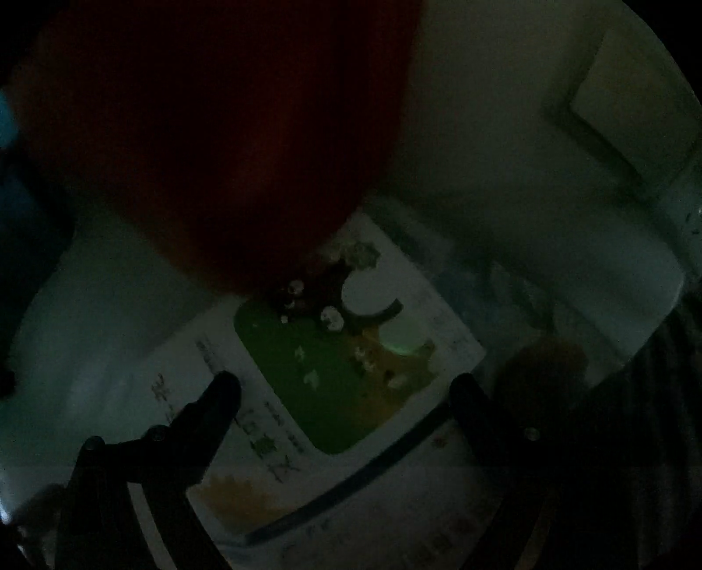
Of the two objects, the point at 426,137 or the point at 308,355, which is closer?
the point at 308,355

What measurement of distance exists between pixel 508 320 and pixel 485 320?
0.015 m

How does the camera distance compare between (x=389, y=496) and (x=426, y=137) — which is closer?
(x=389, y=496)

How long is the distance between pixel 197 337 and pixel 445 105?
0.176 metres

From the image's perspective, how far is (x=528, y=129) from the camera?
9.8cm

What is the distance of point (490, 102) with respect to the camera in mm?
100

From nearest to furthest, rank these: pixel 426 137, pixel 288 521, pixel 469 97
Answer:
pixel 288 521
pixel 469 97
pixel 426 137

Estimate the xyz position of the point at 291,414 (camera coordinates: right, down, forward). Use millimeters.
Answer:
(-21, 47, 98)

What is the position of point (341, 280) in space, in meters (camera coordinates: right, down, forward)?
(-0.002, -0.006, 0.117)

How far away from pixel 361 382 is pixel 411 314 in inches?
1.43

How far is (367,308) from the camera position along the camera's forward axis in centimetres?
11.4

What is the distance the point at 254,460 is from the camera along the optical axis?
0.300 feet

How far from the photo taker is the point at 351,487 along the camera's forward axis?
0.295 feet

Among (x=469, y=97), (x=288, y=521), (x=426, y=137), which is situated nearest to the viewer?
(x=288, y=521)

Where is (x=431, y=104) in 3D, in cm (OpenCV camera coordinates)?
(4.8, -10.7, 11.8)

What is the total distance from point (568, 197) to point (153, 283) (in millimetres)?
239

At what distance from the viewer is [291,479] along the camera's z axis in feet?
0.294

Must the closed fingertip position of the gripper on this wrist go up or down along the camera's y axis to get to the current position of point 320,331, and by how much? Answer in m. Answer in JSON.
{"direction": "up", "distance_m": 0.022}

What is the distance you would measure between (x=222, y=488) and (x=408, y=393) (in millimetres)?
92

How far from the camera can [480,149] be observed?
0.413 feet

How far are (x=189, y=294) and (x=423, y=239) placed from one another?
121 millimetres

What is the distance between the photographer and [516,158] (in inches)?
4.57

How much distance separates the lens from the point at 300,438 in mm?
95

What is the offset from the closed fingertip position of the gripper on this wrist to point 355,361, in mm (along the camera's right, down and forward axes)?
(3, -10, -23)

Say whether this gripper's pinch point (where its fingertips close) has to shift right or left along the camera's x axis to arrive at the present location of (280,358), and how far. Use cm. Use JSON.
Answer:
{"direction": "left", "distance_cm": 2.8}

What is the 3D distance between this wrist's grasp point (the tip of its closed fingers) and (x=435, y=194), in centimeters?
11.3
